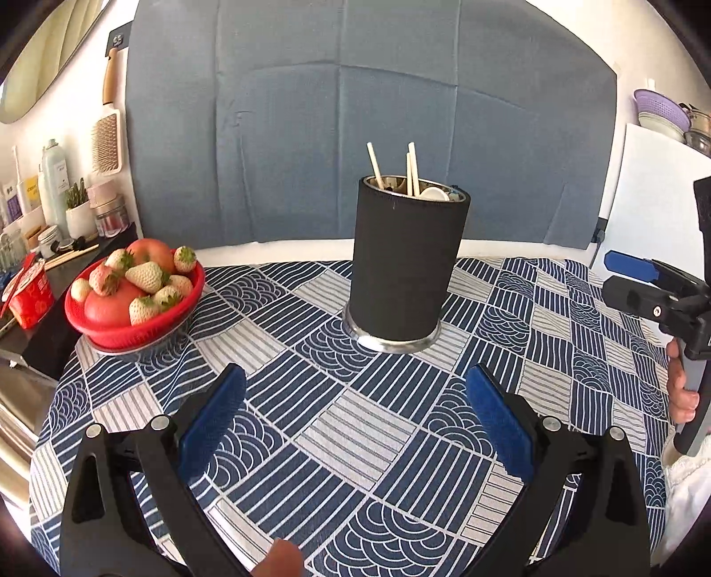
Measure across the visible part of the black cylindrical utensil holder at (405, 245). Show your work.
Real size ≈ 9.6 cm
Edge pixels: (353, 260), (452, 271)
Size in the image = √((452 − 353)² + (271 − 260)²) = 100 px
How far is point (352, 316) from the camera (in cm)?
30.0
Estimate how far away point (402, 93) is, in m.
0.353
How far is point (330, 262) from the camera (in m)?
0.419
